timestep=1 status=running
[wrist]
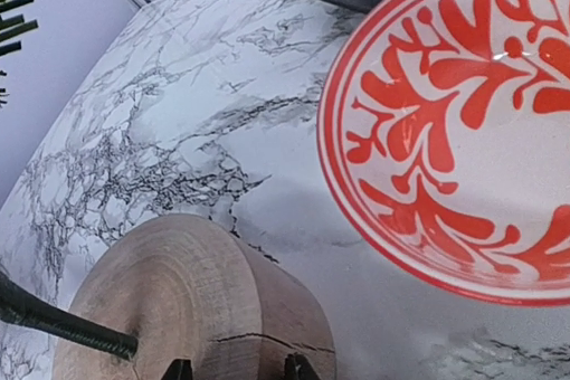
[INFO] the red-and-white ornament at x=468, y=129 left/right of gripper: Right.
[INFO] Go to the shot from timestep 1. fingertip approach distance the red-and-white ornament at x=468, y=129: 5.1 centimeters.
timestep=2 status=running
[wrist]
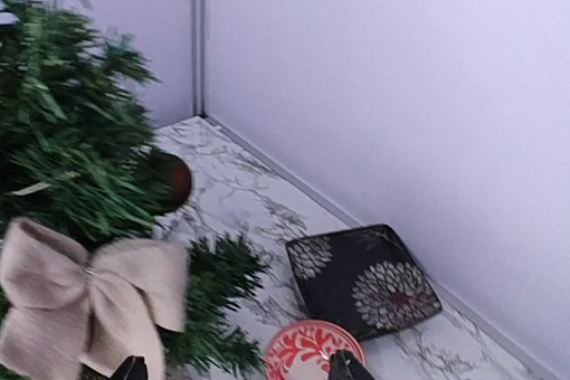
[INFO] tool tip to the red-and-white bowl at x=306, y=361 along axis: 22.5 centimeters.
